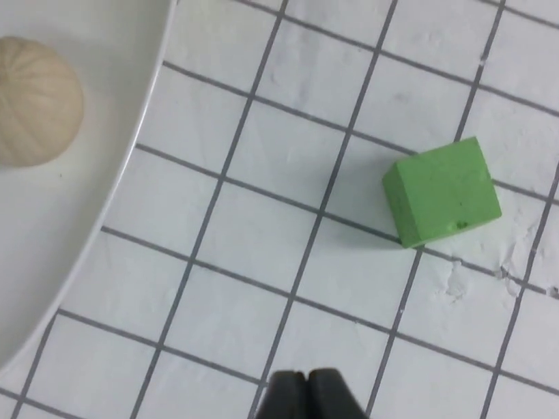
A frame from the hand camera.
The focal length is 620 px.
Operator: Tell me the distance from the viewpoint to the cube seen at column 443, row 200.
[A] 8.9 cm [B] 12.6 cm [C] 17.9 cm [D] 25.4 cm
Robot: [D]
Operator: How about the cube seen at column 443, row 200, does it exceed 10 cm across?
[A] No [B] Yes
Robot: [A]
